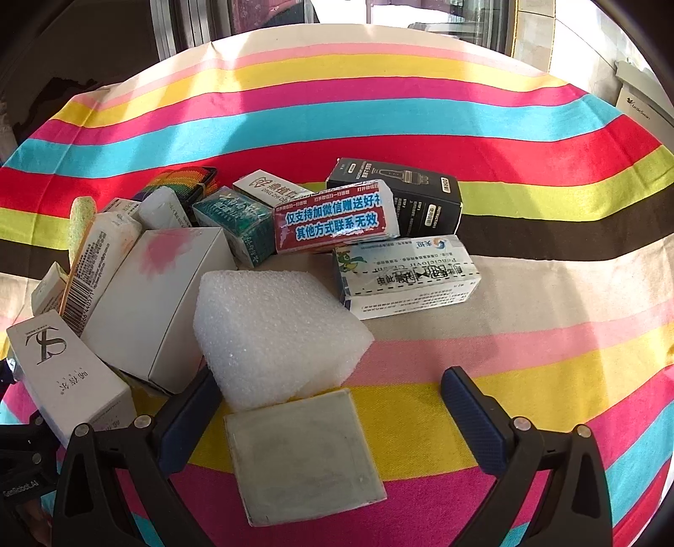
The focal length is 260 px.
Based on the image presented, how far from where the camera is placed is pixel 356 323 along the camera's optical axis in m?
0.101

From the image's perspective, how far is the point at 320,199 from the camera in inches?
4.41

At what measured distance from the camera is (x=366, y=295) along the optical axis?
4.28 inches

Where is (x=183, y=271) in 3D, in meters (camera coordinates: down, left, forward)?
(-0.009, 0.068, 0.106)

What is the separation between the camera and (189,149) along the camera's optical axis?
0.223 metres

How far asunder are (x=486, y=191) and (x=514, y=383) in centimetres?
15.3

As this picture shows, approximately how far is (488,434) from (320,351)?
64mm

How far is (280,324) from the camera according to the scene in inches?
3.22

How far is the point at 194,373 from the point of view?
10.8cm

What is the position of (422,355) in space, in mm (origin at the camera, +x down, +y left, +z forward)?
(31, -44, 115)

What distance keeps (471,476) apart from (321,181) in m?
0.217

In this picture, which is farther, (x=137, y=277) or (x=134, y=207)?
(x=134, y=207)

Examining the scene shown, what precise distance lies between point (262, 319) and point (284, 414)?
3.1cm

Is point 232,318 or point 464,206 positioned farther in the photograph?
point 464,206

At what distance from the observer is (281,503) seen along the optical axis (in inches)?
2.20

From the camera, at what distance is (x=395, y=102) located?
0.216 m
